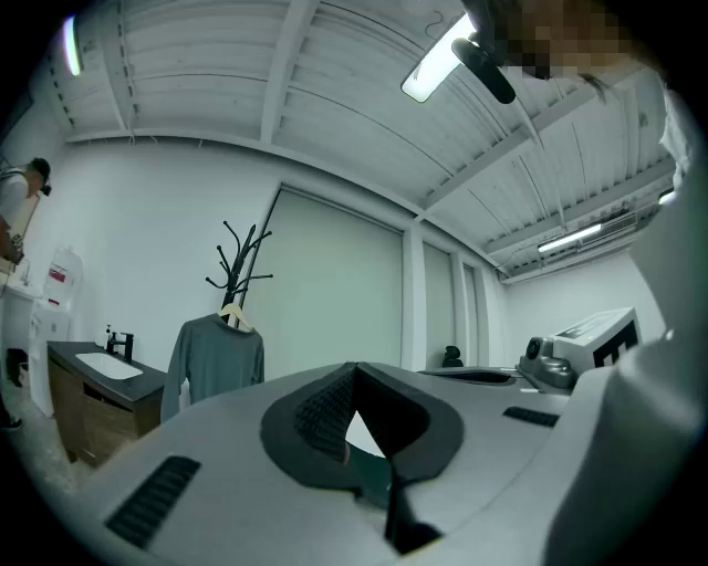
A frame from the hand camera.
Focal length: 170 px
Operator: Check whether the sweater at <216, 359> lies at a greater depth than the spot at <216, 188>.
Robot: Nope
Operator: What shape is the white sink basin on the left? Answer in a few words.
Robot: A rounded rectangle
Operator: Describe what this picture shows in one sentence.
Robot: A fisheye view of a white-walled room shows a gripper in the foreground, a garment on a hanger by a black coat rack, a sink cabinet, and a person at the left edge.
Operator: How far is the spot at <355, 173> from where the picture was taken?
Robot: 1.59 m
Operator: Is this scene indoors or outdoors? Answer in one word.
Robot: Indoors
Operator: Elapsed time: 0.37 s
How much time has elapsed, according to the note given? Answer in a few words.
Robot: 0.37 s
